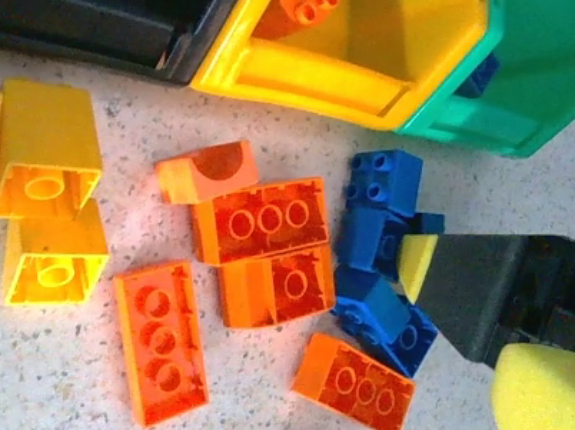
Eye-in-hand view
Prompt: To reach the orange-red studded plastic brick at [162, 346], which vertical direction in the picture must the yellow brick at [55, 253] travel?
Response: down

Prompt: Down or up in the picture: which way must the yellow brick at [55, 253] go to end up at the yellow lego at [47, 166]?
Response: up

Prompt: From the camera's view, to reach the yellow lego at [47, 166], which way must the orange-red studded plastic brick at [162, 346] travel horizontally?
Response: left

